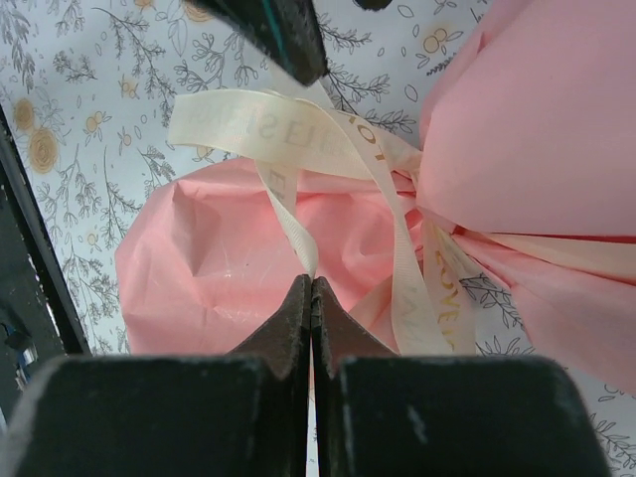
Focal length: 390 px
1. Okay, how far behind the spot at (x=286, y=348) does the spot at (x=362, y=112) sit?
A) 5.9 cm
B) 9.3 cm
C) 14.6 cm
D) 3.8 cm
C
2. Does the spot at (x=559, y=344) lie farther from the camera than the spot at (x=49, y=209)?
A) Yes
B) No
B
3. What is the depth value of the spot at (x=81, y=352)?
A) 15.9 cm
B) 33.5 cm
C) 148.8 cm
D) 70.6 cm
B
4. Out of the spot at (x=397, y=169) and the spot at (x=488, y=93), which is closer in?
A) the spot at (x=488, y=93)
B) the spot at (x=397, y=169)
A
